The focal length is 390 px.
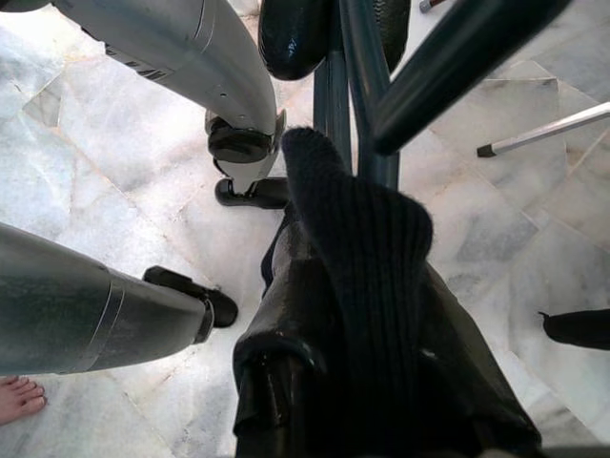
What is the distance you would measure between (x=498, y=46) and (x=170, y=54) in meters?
0.281

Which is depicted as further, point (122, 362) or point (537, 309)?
point (537, 309)

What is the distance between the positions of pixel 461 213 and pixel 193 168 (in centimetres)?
59.1

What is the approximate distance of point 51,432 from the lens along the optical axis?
0.727 m

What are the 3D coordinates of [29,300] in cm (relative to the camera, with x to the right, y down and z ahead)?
(-16.5, 4.5, 22.8)

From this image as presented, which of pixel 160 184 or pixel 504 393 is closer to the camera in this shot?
pixel 504 393

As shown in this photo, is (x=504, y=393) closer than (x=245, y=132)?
Yes

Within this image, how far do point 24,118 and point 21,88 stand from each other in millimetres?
89

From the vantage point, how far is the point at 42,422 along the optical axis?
73.2cm

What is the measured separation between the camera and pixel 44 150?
0.887m

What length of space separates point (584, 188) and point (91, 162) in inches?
43.03

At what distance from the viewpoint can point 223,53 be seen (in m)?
0.320

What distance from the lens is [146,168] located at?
85.8cm

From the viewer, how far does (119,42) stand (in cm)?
26.9

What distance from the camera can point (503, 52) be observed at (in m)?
0.066

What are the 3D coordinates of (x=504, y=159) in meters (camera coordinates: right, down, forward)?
(0.440, -0.144, 0.854)

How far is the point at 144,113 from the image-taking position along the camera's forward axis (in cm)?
89.8

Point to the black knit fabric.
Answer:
(368, 230)
